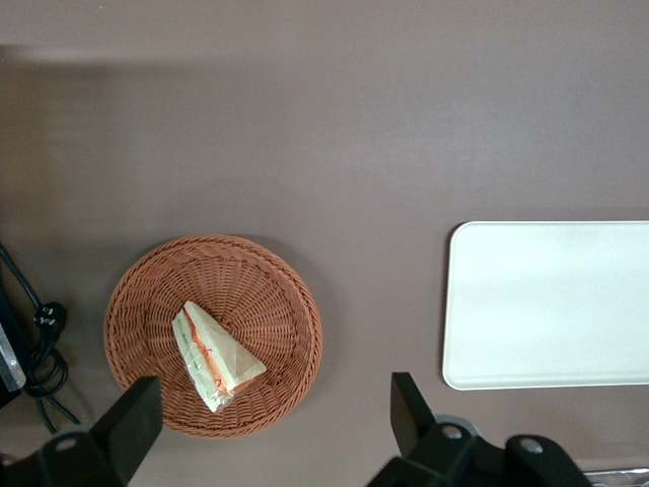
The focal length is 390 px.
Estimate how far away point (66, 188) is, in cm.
53.9
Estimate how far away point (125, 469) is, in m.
0.117
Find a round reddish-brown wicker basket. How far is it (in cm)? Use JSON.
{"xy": [260, 299], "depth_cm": 55.7}
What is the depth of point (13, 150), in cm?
52.8
